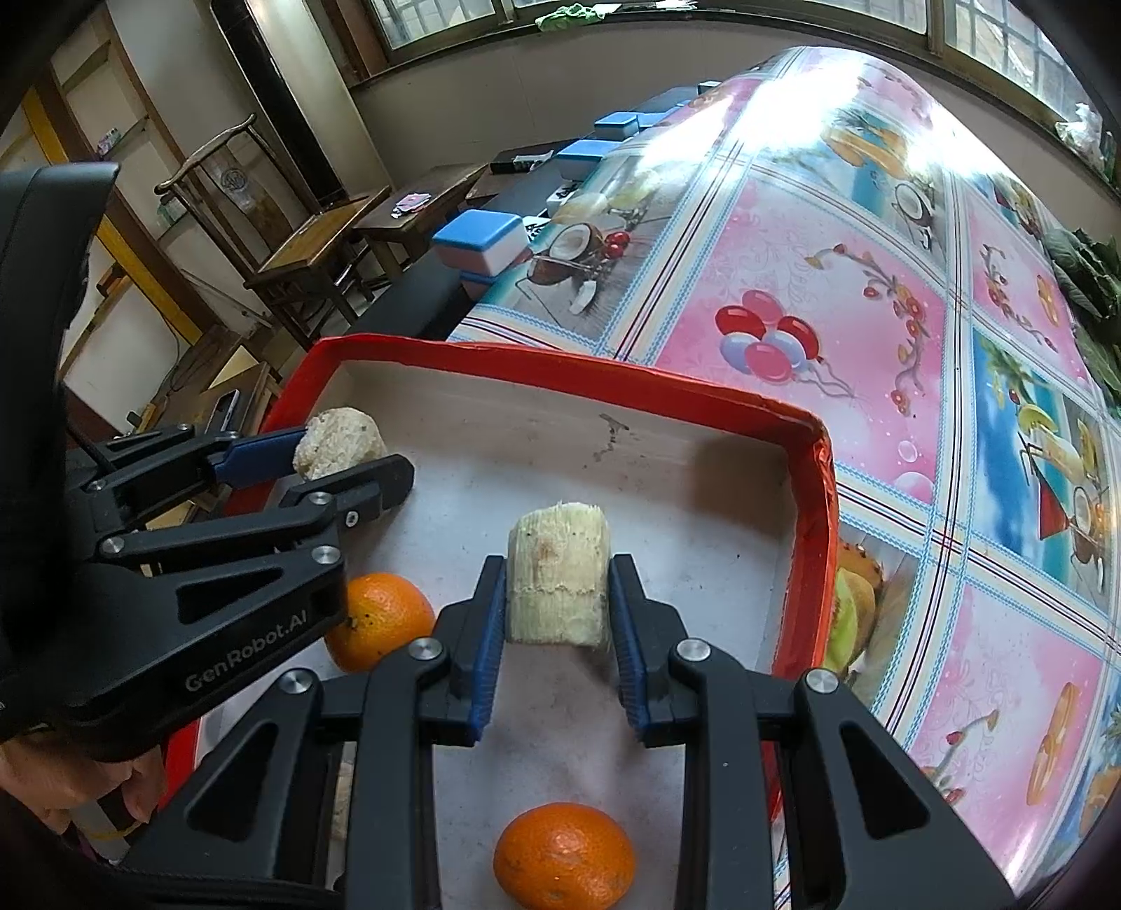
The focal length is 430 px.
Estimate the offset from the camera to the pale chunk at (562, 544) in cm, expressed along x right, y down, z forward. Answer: [0.2, 2.1, 10.6]
